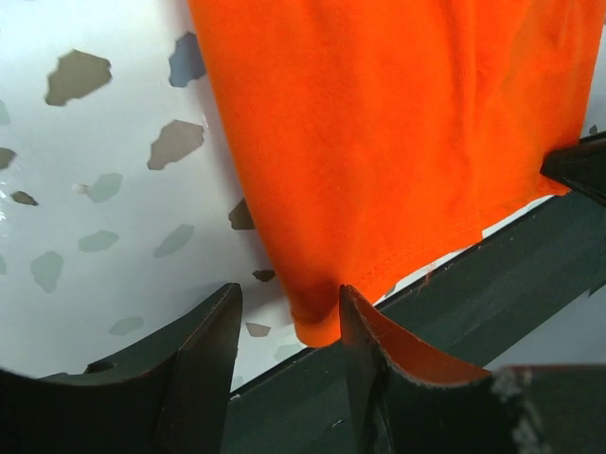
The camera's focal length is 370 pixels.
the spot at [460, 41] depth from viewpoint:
141 mm
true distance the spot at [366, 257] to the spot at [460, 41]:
94 mm
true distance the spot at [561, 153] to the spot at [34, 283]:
243 mm
